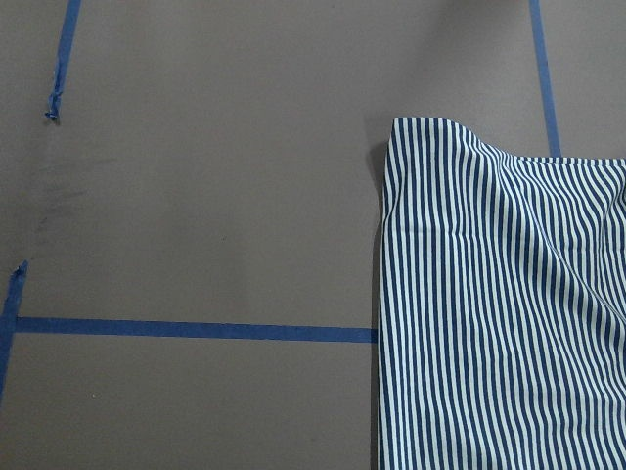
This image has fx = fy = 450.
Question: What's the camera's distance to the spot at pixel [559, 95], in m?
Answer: Roughly 0.389 m.

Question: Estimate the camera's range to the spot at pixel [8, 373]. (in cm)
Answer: Roughly 28.8 cm.

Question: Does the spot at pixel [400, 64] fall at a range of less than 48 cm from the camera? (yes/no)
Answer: Yes.

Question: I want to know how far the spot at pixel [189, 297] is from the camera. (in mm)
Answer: Roughly 313 mm.

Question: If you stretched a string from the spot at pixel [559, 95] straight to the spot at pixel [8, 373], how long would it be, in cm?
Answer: Roughly 46.7 cm.

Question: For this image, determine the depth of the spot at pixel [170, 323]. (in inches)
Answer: Roughly 12.1 in.

